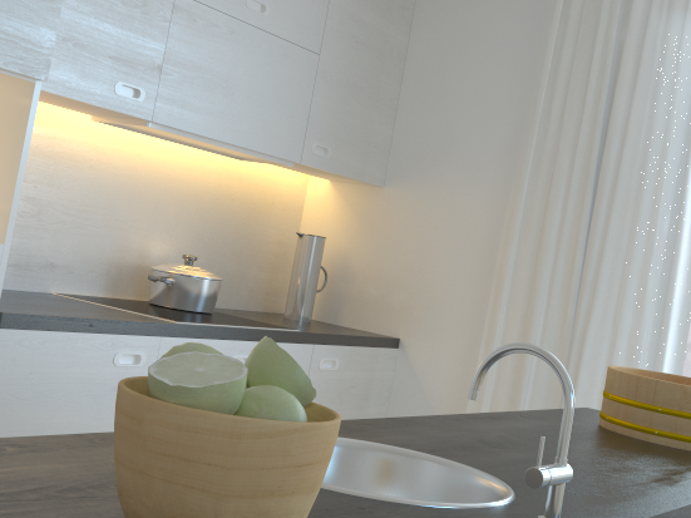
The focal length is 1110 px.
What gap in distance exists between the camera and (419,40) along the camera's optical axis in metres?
4.59

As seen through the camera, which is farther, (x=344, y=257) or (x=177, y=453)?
(x=344, y=257)

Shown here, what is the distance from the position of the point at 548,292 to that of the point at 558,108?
0.70 meters

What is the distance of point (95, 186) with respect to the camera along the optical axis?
3.83 meters

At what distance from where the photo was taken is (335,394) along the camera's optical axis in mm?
4181

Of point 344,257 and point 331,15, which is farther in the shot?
point 344,257

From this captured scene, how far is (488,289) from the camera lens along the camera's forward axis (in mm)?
4318

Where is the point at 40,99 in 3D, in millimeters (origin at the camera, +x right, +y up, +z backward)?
(-927, 485, -3368)

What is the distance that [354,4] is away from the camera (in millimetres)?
4261

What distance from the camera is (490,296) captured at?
13.9 ft

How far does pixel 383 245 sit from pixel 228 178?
27.6 inches

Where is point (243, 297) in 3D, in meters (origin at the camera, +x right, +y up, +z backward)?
(-0.42, -0.16, -4.59)

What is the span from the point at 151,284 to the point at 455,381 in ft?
4.10

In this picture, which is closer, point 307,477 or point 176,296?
point 307,477

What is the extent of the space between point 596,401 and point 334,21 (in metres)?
1.70

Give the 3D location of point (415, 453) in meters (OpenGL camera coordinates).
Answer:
(0.11, -0.30, -1.76)

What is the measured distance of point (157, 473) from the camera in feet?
3.10

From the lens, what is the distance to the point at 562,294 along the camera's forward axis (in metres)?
4.08

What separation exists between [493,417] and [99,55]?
1.62 meters

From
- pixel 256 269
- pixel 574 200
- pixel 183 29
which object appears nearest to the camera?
pixel 183 29

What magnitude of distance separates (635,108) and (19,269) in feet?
7.23

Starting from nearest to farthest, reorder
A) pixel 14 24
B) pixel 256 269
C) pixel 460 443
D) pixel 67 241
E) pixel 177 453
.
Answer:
pixel 177 453 → pixel 460 443 → pixel 14 24 → pixel 67 241 → pixel 256 269

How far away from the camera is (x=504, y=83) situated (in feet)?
14.3
